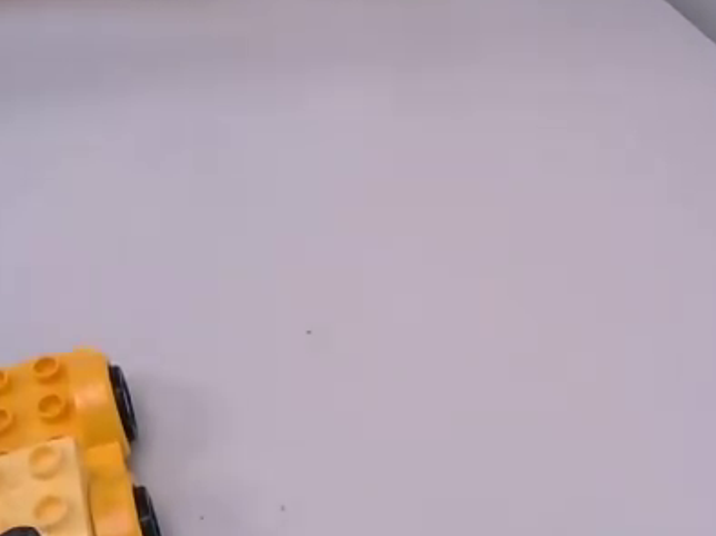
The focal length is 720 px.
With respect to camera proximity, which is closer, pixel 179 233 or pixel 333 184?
pixel 179 233

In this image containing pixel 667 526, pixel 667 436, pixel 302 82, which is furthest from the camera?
pixel 302 82

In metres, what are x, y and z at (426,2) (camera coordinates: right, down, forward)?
(0.046, -0.178, 0.486)

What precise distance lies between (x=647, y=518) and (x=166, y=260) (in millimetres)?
215

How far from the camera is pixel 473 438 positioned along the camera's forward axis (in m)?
0.254

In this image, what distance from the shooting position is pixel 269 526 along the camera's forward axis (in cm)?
22.9

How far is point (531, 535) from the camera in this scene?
22.9 centimetres

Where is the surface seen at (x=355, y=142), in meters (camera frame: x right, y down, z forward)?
(-0.001, -0.065, 0.374)

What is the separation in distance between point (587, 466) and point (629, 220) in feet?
0.466

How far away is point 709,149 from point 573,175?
89 mm

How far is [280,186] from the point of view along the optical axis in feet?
1.136

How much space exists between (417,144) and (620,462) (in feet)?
0.639

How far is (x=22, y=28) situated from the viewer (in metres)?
0.433

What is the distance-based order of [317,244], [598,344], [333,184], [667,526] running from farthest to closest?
[333,184] > [317,244] > [598,344] > [667,526]

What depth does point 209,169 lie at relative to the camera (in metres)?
0.353

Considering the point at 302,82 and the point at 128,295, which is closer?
the point at 128,295

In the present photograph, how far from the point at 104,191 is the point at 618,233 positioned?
0.794 feet

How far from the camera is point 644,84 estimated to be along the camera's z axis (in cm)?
43.0

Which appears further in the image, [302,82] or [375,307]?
[302,82]

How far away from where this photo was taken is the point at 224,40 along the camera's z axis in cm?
43.5

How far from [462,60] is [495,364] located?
8.99 inches

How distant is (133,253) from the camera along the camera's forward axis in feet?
1.021

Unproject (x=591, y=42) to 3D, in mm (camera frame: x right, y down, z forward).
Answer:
(152, -146, 463)
